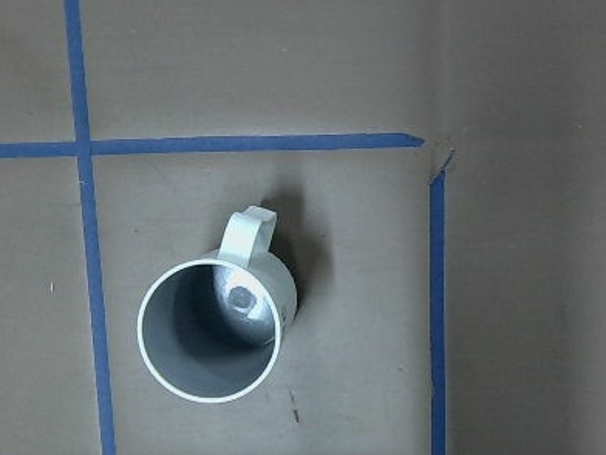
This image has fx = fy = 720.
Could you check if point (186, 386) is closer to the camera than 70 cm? Yes.
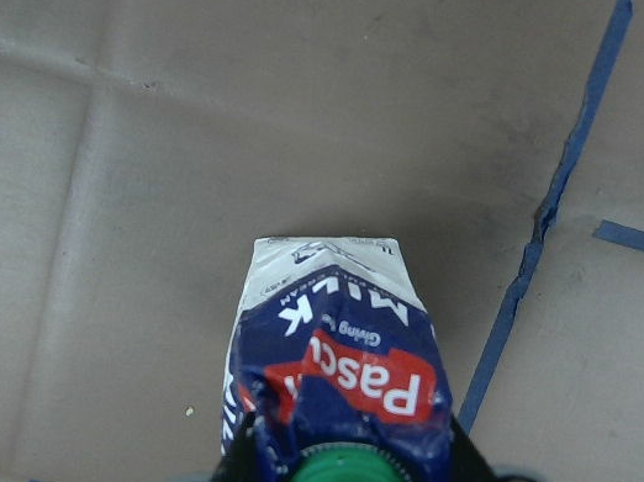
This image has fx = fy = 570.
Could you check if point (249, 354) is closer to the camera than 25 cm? Yes.
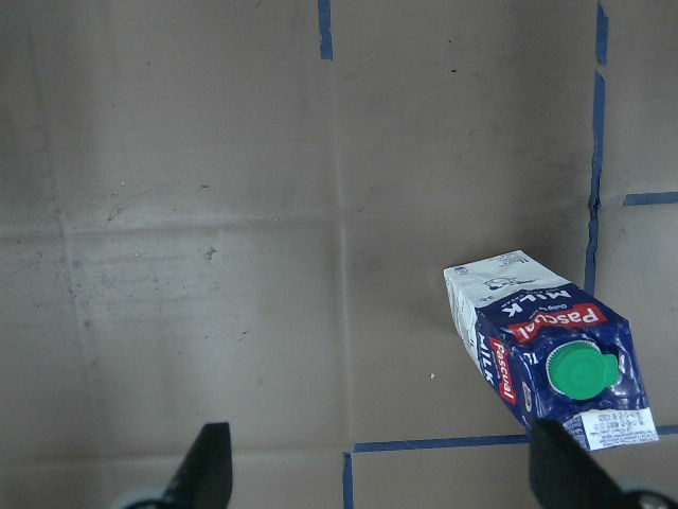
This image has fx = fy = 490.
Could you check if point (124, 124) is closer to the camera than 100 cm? Yes.
